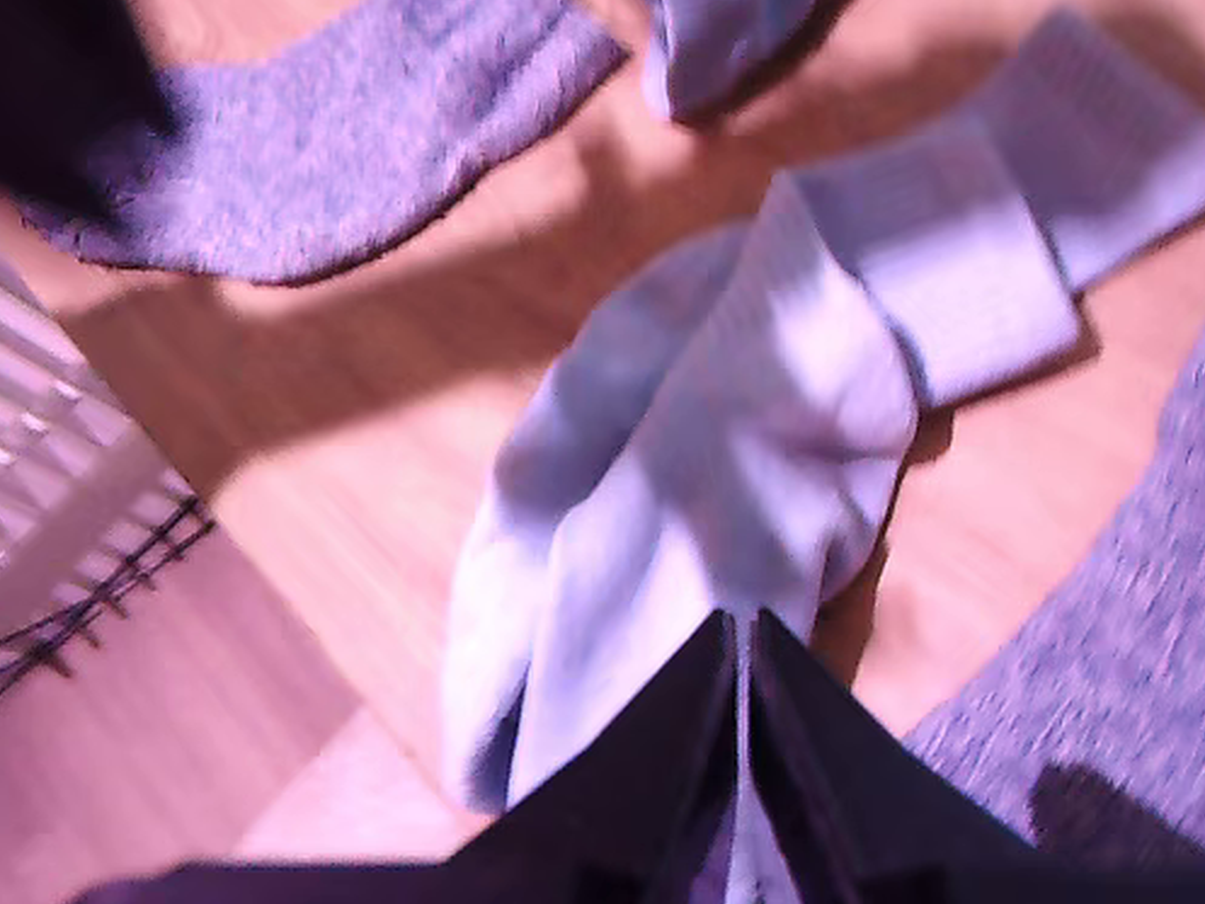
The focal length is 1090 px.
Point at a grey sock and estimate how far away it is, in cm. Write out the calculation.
Position in the image: (316, 153)
Edge pixels: (82, 256), (583, 11)
Size in pixels = √((583 - 82)² + (256 - 11)²) = 558 px
Actual size ≈ 18.7 cm
Depth = focal length × actual size / size in pixels = 1090 × 18.7 / 558 = 36.5 cm
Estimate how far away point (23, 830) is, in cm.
123.8
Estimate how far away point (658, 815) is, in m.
0.084
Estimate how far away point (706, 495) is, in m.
0.230
